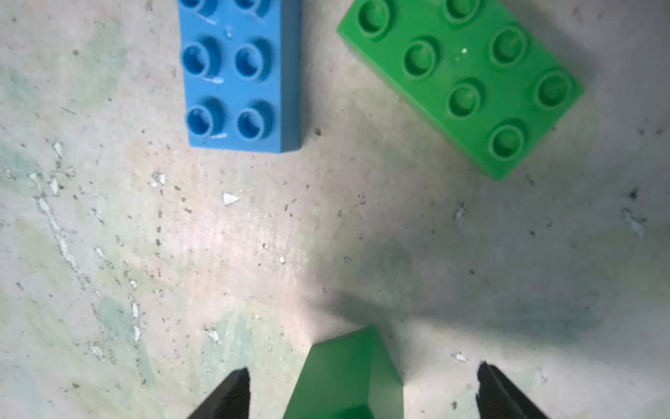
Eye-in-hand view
Kindly provide the distance between point (535, 346) and point (467, 165). Report lengths in inches. A rough figure will do. Digits only.
Answer: 3
Which sits in front relative to the camera, point (243, 312) or point (601, 286)?
Answer: point (601, 286)
Let me know the depth of point (661, 401). Report lengths in inches. A rough figure will do. Digits only.
Answer: 4
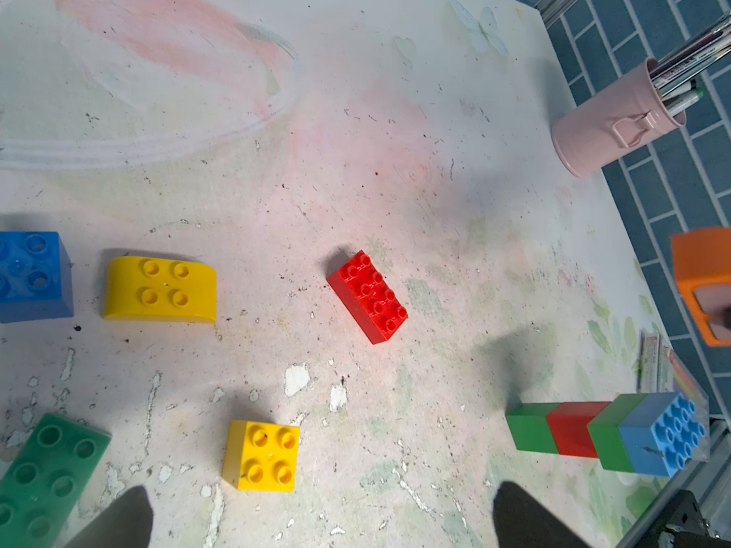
Kindly provide the distance between point (131, 96) and point (562, 542). Report lengths in inches. A rough figure will do. Digits only.
Answer: 12
Which sits in front relative to the camera, point (546, 195) or point (674, 417)?
Answer: point (674, 417)
Let me know the depth of point (562, 542). Report lengths in inches. A rough figure will do. Digits only.
Answer: 3
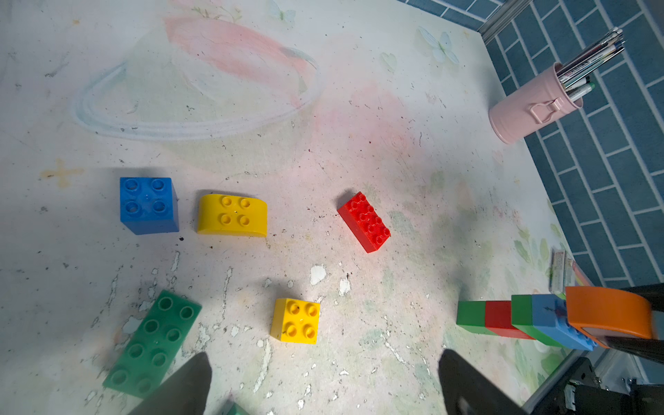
Kindly provide the distance between point (92, 184) and point (423, 310). Report lengths in inches. A rough figure will do. Digits only.
Answer: 14
Which sits in front relative to the camera, point (497, 60) or point (245, 338)?
Answer: point (245, 338)
Let me know the depth of point (191, 217). Report lengths in inches. A rough figure will do. Digits only.
Answer: 9
